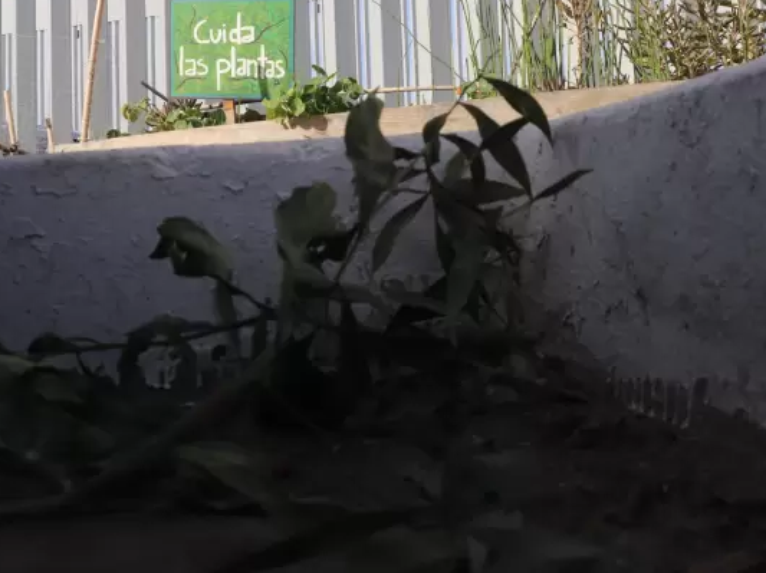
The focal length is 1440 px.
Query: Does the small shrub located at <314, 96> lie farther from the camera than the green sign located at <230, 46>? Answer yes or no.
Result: No
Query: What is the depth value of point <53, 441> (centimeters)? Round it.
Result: Approximately 240 centimeters
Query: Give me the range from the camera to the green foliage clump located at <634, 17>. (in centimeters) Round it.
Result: Approximately 454 centimeters
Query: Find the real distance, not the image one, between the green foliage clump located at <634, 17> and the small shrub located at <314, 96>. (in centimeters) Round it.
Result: Approximately 108 centimeters
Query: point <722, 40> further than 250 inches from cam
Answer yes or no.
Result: No
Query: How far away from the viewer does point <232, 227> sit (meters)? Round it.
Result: Approximately 2.91 meters
